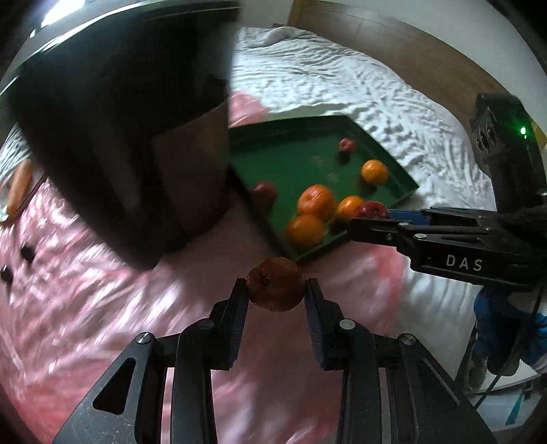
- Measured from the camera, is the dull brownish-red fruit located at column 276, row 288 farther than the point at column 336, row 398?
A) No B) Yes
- A
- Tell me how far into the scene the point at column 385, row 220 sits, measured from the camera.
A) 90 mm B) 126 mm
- B
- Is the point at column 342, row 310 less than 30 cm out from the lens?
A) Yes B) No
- A
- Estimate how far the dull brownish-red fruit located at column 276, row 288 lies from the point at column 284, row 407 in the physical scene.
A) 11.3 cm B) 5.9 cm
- A
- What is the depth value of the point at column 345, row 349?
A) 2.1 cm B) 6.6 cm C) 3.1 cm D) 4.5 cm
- B
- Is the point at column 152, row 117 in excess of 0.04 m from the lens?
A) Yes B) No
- A
